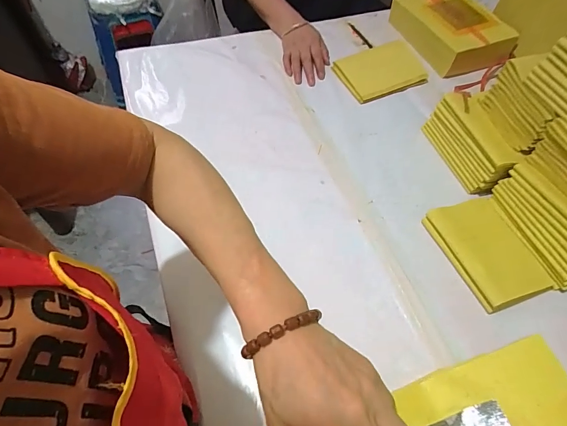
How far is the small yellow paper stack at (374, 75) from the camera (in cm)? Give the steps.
Opposite edges: (343, 84), (419, 58)
Physical size ≈ 16.7 cm
Size in pixels = √((419 - 343)² + (84 - 58)²) = 80 px
Focal length ≈ 360 px
Distance from the camera = focal length × physical size / size in pixels = 360 × 16.7 / 80 = 75.2 cm
